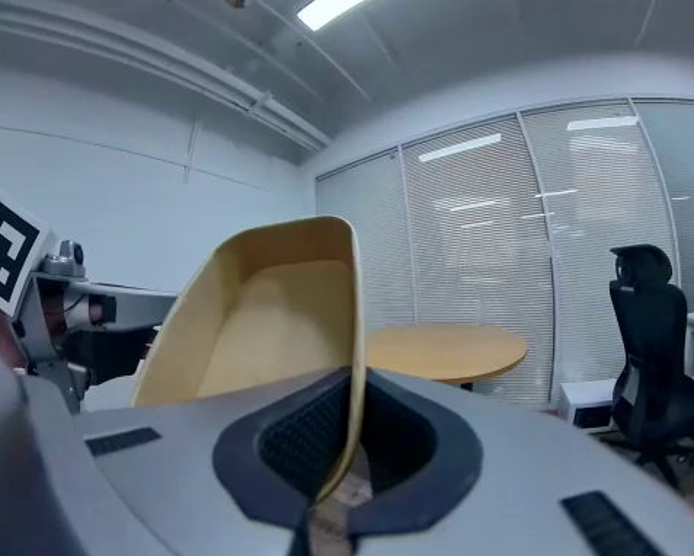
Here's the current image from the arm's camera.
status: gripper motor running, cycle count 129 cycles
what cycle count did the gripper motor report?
it reported 129 cycles.
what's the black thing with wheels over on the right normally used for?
it's an office chair, so it's for sitting on, usually at a desk.
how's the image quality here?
it's bright enough to see everything, but a bit soft and bent by a wide-angle lens.
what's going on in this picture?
a robot gripper is holding a tan tray by its edge in an office-like room with a round wooden table, a black chair and glass walls with blinds.
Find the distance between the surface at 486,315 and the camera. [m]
1.51
